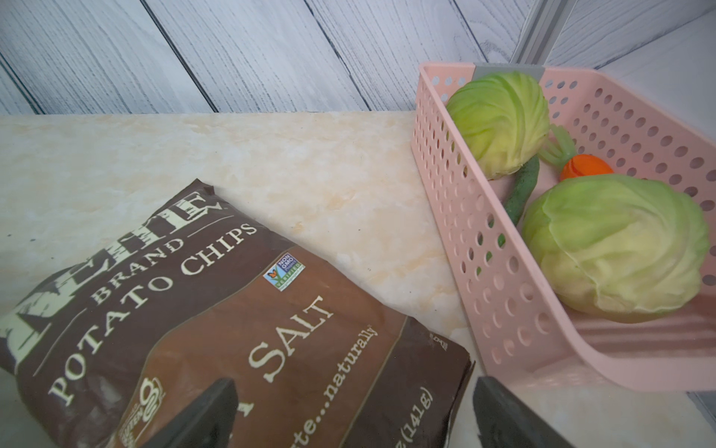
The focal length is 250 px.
Operator: Calculate the tool-frame translation, excluding approach, that aligns the gripper with the pink perforated basket at [484, 272]. In m, please.
Robot: 0.07 to the right and 0.01 up
Operator: Could you estimate how far the brown chip bag at [217, 318] is from the fingertips of the gripper in m? Just the number.
Robot: 0.09
Operator: What is the projected distance from the fingertips to the pink perforated basket at [484, 272] along the approach direction in m? Just the number.
Robot: 0.06
